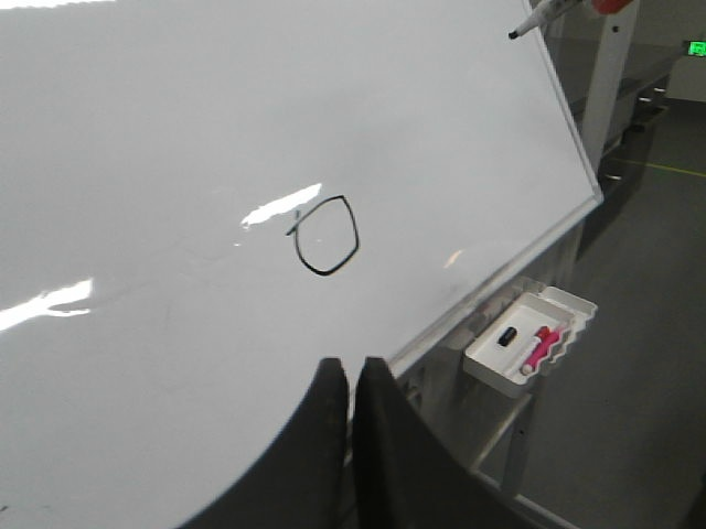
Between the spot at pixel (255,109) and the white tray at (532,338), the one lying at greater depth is the white tray at (532,338).
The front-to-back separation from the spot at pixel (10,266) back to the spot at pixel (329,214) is 17.0 cm.
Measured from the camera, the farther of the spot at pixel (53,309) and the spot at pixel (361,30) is the spot at pixel (361,30).
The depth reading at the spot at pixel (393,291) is 50.5 cm.
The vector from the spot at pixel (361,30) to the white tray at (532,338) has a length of 48.5 cm.
